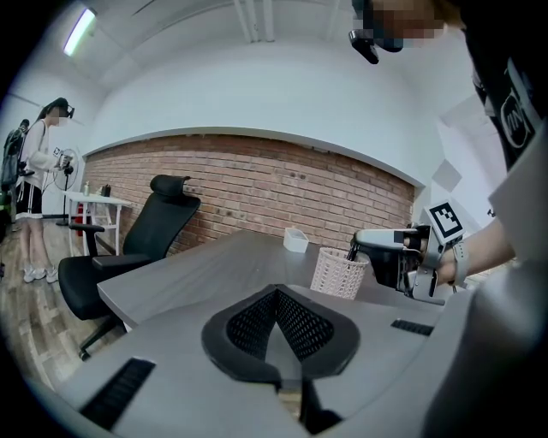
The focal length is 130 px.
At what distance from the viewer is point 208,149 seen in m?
0.903

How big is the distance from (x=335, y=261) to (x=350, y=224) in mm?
841

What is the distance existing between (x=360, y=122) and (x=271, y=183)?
812 mm

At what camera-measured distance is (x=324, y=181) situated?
88.1cm

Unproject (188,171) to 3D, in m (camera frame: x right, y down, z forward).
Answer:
(-0.705, -0.388, 0.914)

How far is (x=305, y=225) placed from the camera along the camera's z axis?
2.931 feet

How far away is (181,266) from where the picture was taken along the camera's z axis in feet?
0.791

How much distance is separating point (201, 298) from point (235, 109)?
1.110 metres

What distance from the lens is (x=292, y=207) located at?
89.4cm

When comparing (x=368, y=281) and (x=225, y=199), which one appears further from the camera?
(x=225, y=199)

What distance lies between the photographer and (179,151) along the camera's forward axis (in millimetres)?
914

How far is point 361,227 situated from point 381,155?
0.556 metres

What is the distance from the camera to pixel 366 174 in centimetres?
86.4

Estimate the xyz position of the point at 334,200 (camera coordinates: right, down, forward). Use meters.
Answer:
(0.431, -0.131, 0.882)

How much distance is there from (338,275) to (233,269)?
239 mm

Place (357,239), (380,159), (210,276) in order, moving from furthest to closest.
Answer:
(380,159), (210,276), (357,239)

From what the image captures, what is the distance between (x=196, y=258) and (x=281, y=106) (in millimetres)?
1029

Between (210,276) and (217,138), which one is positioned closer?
(210,276)

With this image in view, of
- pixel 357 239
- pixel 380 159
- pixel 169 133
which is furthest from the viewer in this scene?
pixel 169 133

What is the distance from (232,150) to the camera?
35.31 inches

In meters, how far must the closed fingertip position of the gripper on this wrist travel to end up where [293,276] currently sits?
0.246

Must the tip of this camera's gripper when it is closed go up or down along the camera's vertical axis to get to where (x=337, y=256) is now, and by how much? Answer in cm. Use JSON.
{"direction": "down", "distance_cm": 2.4}

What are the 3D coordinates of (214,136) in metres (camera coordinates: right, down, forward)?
(-0.494, -0.676, 0.899)

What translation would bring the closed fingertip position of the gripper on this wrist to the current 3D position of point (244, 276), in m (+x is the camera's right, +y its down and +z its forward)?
(-0.077, 0.080, 0.168)

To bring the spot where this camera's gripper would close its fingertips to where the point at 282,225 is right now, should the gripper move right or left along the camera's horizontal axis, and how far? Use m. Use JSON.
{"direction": "right", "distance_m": 0.043}

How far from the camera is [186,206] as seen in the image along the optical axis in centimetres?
76.3

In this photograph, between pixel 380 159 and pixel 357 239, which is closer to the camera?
pixel 357 239
